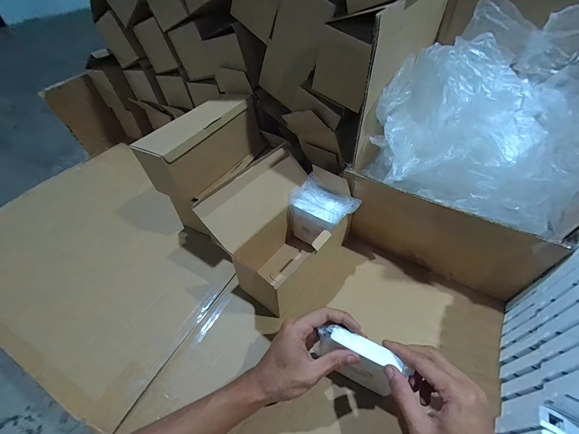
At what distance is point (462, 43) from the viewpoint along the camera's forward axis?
14.76 inches

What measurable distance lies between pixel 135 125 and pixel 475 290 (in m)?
0.909

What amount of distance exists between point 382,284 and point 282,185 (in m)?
0.243

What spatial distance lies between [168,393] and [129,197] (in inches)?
17.88

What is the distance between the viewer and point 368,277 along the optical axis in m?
0.477

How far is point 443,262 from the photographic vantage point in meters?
0.456

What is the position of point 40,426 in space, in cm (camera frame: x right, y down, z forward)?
(-85.1, 71.6, 92.4)

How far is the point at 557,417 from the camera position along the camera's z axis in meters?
0.272

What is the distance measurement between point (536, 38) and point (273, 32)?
1.349ft

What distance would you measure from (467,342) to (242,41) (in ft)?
2.023

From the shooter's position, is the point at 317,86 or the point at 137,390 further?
the point at 317,86

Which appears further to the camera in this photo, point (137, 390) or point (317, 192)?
point (317, 192)

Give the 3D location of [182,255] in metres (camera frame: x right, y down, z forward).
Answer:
(-0.206, 0.073, 0.523)

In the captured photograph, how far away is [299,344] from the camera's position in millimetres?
318

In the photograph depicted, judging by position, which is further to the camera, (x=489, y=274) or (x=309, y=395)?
(x=489, y=274)

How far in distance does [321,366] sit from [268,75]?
0.488m

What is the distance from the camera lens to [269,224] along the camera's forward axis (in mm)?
455

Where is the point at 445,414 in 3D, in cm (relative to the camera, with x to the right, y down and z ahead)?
(14.5, 18.3, 25.1)

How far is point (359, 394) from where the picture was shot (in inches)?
14.21

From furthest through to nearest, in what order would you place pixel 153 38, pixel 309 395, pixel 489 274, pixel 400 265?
pixel 153 38, pixel 400 265, pixel 489 274, pixel 309 395

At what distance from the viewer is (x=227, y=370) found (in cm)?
38.9

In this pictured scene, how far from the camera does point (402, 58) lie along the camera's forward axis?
1.337 ft

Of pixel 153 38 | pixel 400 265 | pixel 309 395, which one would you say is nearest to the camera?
pixel 309 395
